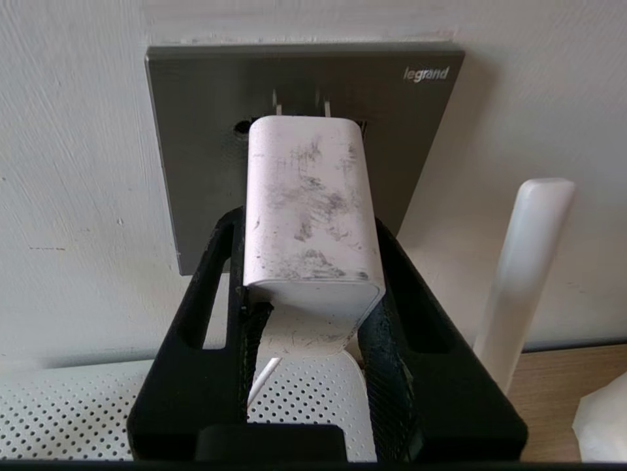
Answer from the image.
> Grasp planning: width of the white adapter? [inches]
1.2 inches
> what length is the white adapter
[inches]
2.0 inches
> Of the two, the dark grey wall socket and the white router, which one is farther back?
the white router
